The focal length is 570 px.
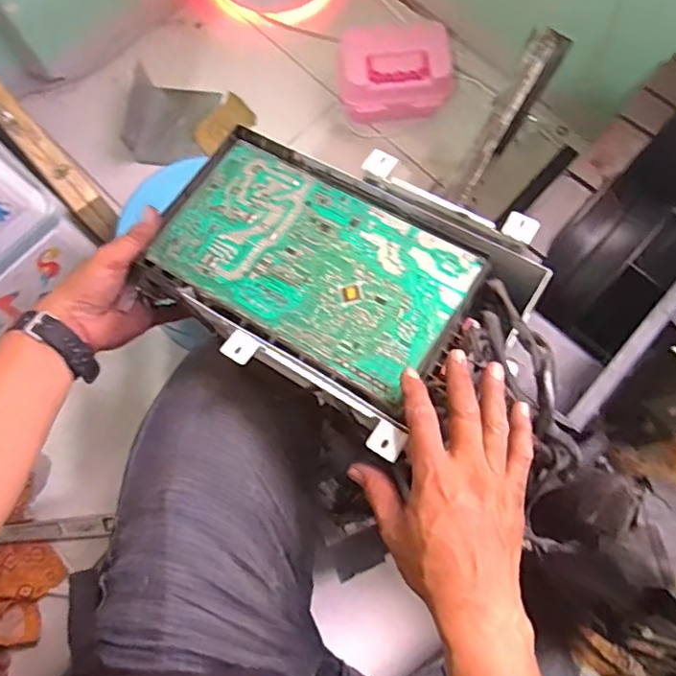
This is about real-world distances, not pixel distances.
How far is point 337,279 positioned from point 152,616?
31.8cm

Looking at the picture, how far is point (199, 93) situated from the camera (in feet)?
3.222

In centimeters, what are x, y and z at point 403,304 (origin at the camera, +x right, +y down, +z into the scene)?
(5.6, -2.9, 48.3)

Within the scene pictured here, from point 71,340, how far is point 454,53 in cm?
89.1

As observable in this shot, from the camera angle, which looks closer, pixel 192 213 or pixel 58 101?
pixel 192 213

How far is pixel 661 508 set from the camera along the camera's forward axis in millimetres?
480

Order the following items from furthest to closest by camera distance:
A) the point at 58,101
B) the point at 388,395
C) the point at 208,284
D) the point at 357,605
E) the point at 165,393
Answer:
the point at 58,101 → the point at 357,605 → the point at 165,393 → the point at 208,284 → the point at 388,395

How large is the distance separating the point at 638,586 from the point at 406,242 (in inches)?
13.86

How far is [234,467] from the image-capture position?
50.6cm

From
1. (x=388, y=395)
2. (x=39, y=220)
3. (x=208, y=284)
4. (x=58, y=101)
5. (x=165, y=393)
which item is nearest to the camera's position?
(x=388, y=395)

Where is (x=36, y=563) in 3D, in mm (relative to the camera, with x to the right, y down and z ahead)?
(-419, 313, 792)

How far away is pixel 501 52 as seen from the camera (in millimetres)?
972

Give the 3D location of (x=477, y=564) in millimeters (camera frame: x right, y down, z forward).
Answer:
(87, 141, 355)

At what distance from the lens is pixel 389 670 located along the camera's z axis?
2.481 ft

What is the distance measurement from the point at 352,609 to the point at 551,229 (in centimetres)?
57.4

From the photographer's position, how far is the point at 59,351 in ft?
1.576

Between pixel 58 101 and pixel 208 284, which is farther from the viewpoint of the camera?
pixel 58 101

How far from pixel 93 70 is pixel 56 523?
2.506 feet

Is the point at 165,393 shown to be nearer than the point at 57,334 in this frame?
No

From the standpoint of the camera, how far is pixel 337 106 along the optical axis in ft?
3.176

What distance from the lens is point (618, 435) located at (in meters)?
0.840

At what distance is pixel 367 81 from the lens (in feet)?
2.858

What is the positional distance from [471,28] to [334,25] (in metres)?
0.244
